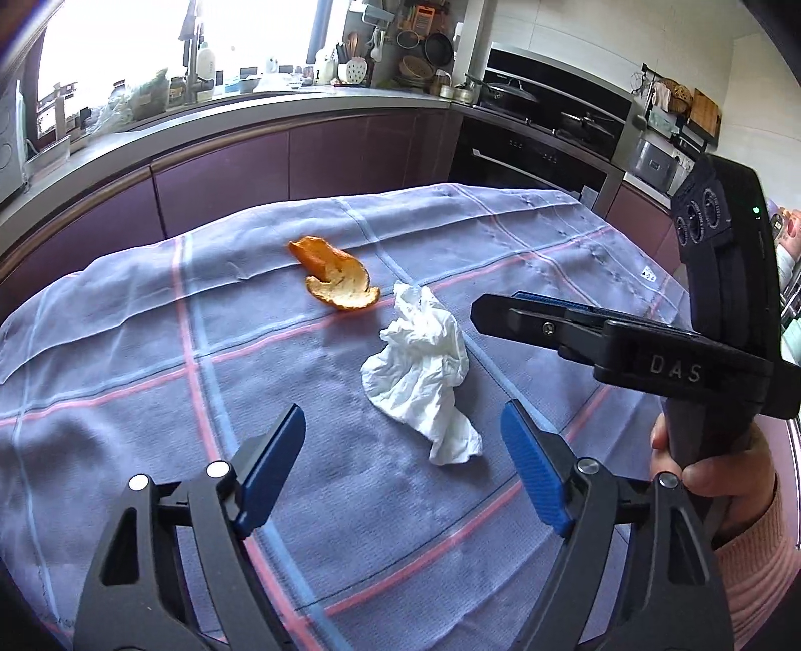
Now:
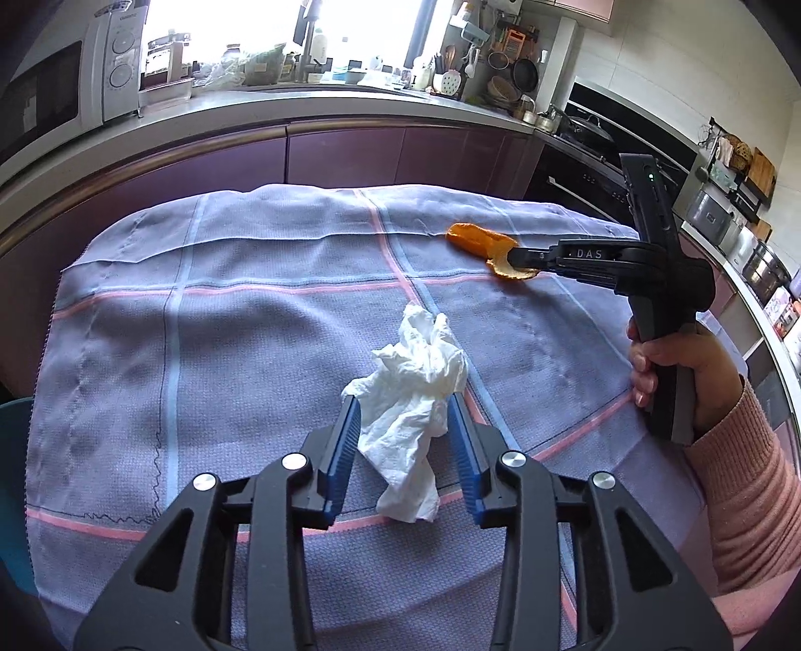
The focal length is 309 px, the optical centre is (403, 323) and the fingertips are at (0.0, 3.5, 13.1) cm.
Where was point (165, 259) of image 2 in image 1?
[15, 379]
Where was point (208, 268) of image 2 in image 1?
[37, 387]
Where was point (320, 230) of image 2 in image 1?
[123, 313]
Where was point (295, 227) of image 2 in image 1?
[102, 314]
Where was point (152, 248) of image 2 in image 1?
[11, 365]
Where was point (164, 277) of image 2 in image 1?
[14, 401]
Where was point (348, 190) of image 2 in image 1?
[173, 240]
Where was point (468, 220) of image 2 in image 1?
[309, 237]
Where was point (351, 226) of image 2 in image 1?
[150, 299]
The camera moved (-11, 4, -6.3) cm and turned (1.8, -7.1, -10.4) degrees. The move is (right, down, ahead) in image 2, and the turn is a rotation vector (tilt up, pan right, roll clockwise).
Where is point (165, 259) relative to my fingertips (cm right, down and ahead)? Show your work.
In image 1: (15, 379)
Lens distortion: too large to triangulate
Estimated depth ≈ 17.5 cm
Right of the camera ≈ -17.8 cm
Down from the camera ≈ -4.8 cm
Offset = (right, down, depth) − fingertips = (-17.8, -4.8, 17.5) − (0.0, 3.5, 13.1) = (-17.8, -8.3, 4.4) cm
Would closing now pinch that exact spot? no
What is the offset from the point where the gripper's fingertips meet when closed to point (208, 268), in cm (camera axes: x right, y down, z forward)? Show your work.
In image 1: (37, 387)
Lens distortion: too large to triangulate
Estimated depth ≈ 18.2 cm
Right of the camera ≈ -13.7 cm
Down from the camera ≈ -3.9 cm
Offset = (right, down, depth) − fingertips = (-13.7, -3.9, 18.2) − (0.0, 3.5, 13.1) = (-13.7, -7.4, 5.1) cm
Would closing now pinch that exact spot? no
